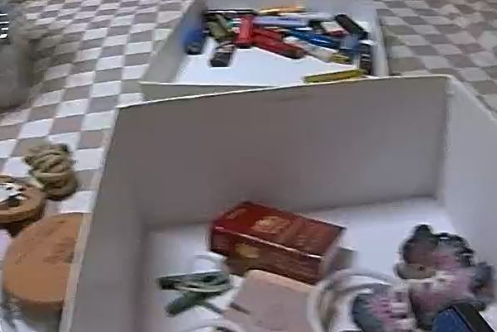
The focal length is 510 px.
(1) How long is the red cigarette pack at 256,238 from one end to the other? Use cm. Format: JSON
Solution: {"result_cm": 9.1}
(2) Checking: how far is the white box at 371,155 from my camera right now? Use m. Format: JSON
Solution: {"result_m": 0.400}
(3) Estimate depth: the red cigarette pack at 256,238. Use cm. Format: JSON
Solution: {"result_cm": 35.5}
